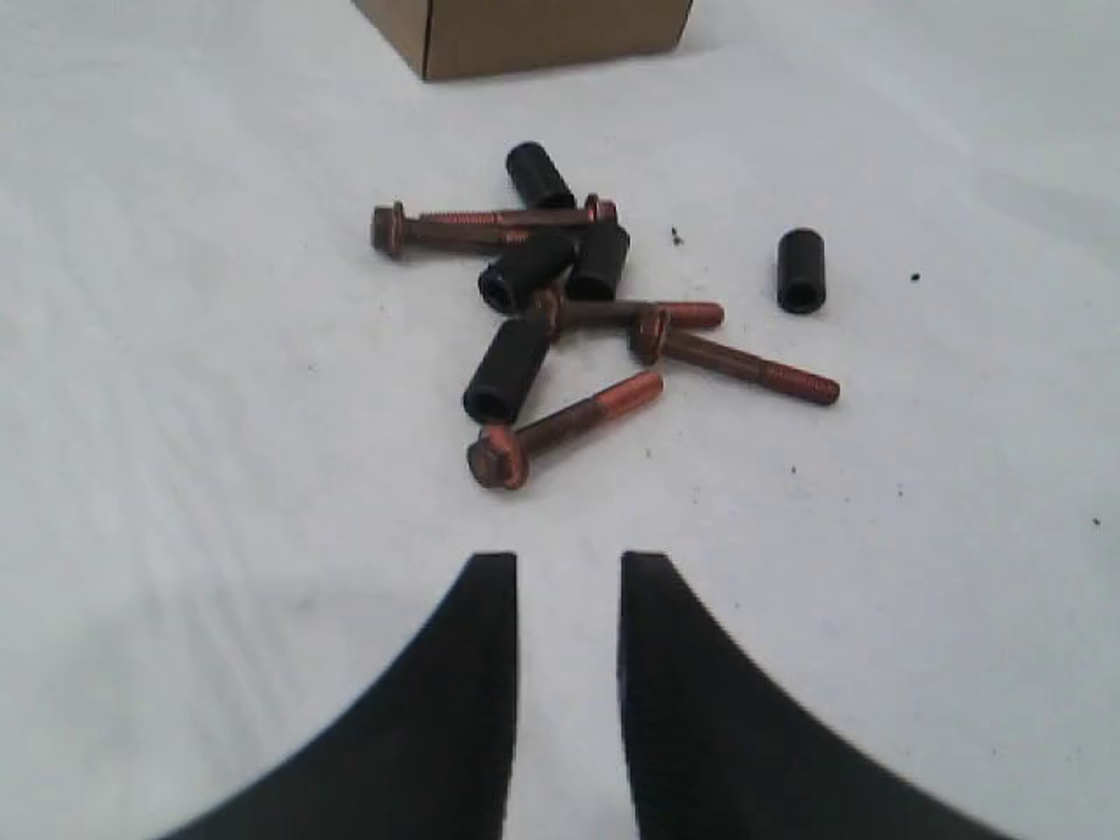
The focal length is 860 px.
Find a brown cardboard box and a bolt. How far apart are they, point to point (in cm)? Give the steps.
Brown cardboard box: at (448, 39), depth ≈ 37.2 cm
Bolt: at (655, 340), depth ≈ 28.4 cm
Offset in the image plane ≈ 15.5 cm
Depth offset = 37.2 - 28.4 = 8.8 cm
Distance = sqrt(offset in the image plane^2 + depth offset^2) = sqrt(15.5^2 + 8.8^2) = 17.8 cm
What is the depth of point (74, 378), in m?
0.241
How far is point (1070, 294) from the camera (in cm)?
37.3
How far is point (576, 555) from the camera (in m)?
0.236
